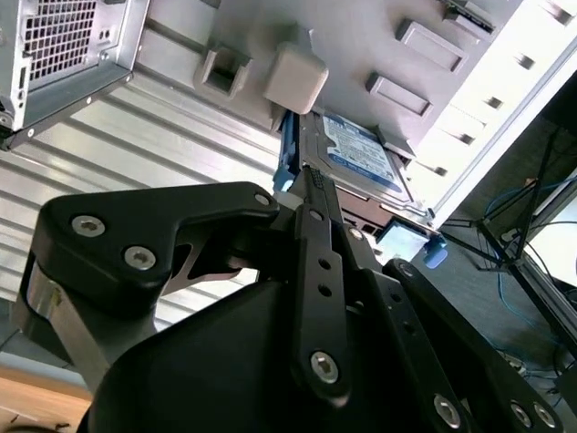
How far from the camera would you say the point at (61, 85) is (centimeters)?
23.4

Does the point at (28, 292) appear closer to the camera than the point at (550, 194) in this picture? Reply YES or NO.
YES

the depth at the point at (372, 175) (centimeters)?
24.6

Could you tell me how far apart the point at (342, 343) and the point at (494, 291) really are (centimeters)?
182.8

